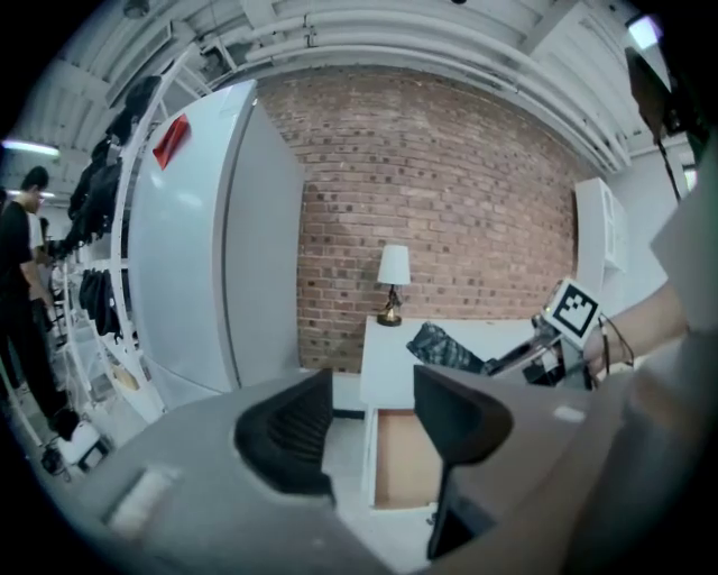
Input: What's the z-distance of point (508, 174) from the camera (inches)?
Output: 31.1 inches.
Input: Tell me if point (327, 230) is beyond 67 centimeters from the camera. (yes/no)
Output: Yes.
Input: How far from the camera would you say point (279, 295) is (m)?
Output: 0.652 meters.
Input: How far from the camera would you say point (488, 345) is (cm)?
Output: 60.6 centimeters.
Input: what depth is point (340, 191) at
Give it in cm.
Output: 82.8 centimeters.
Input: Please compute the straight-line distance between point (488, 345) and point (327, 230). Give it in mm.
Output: 940 millimeters.
